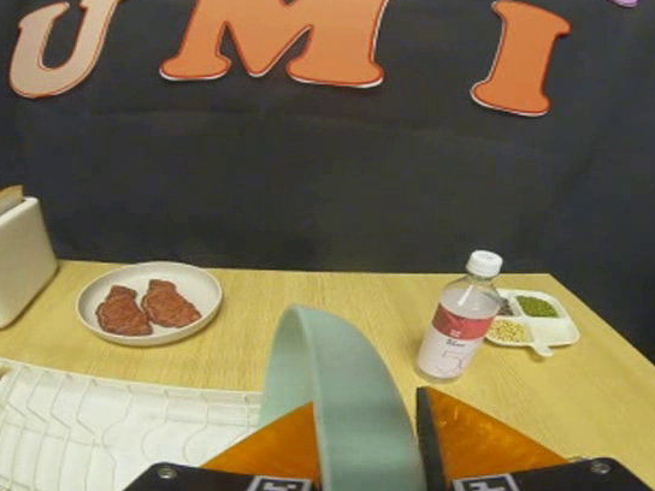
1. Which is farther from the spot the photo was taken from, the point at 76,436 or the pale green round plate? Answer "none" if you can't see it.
the point at 76,436
